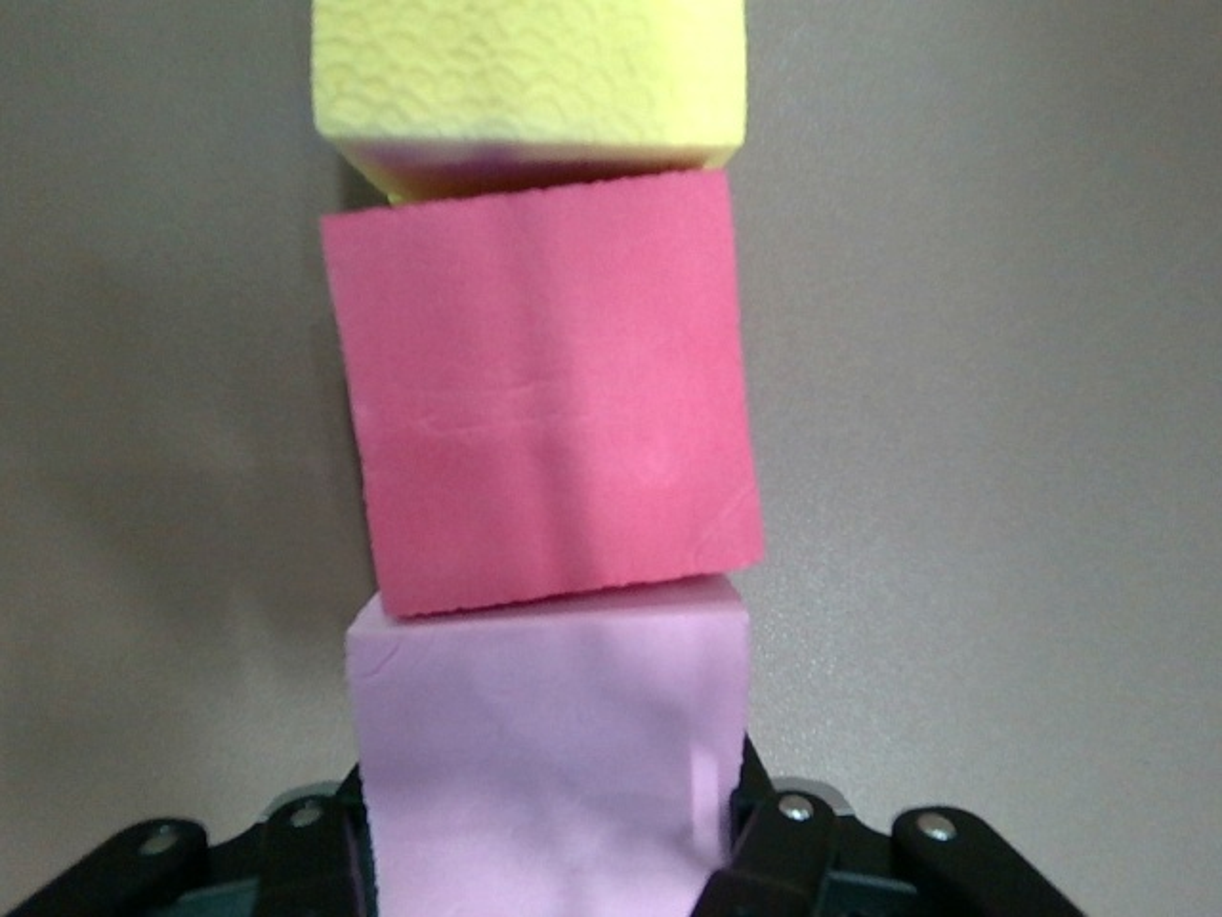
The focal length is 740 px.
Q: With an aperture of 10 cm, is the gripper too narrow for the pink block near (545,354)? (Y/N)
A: N
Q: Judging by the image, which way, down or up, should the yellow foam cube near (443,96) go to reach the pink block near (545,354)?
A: down
